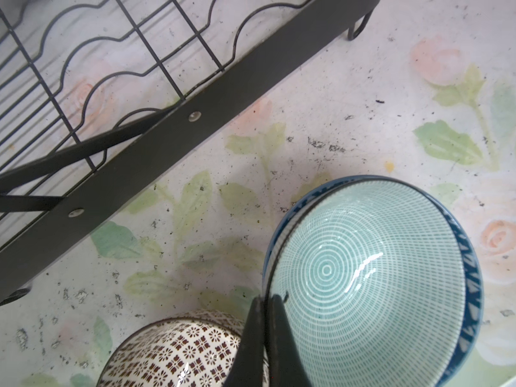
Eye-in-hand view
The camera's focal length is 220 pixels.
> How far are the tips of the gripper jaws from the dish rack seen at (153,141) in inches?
around 4.1 inches
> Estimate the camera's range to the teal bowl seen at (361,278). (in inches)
around 5.7 inches
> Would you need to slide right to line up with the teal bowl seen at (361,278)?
yes
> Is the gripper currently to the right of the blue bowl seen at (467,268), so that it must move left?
no
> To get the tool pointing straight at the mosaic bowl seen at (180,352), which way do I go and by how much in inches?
2.7 inches to the left, 4.0 inches down
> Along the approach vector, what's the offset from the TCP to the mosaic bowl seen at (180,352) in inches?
around 1.6 inches
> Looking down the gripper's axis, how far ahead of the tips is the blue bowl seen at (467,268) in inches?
around 0.8 inches
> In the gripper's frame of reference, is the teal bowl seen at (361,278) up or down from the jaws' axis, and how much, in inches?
1.1 inches down
